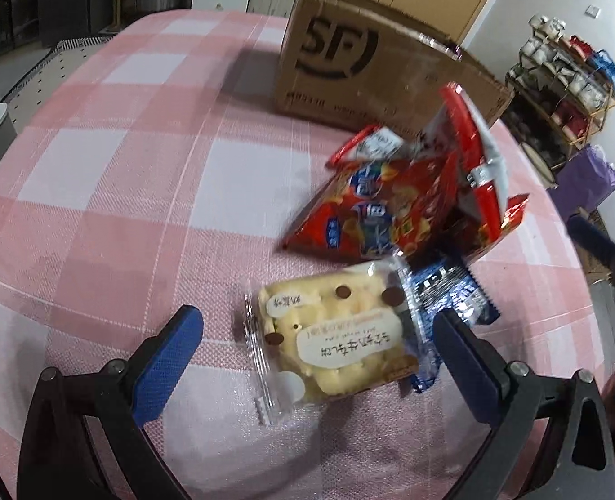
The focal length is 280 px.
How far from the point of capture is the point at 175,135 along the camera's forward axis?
0.201 meters

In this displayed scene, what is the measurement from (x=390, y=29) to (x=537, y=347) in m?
0.334

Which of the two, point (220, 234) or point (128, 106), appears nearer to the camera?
point (220, 234)

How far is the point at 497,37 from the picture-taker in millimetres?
1523

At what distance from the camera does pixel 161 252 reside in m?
0.155

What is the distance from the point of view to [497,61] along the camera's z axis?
162.3 cm

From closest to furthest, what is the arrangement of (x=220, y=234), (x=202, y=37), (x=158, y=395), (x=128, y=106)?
(x=158, y=395), (x=220, y=234), (x=128, y=106), (x=202, y=37)

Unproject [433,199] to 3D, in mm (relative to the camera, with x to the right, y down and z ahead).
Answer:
(72, -28, 146)

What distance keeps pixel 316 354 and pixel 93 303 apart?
131mm

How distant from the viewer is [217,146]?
0.208m

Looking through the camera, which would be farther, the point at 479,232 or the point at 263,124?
the point at 263,124

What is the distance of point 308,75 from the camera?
0.682 feet

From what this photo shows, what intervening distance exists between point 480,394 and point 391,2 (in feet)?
9.277

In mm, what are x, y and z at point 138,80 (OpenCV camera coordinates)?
(-197, -187, 227)

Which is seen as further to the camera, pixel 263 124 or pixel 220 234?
pixel 263 124

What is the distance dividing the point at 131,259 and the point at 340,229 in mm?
131

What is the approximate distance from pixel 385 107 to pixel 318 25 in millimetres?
103

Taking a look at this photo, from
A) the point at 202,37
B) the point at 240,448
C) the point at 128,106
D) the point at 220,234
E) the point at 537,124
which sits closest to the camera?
the point at 240,448

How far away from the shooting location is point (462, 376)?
79 millimetres

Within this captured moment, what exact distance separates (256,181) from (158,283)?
0.339ft

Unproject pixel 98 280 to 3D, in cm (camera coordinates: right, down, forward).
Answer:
(-12.8, 2.1, 13.3)

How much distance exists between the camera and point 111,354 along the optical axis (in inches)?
4.60

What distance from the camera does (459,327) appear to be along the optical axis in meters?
0.090
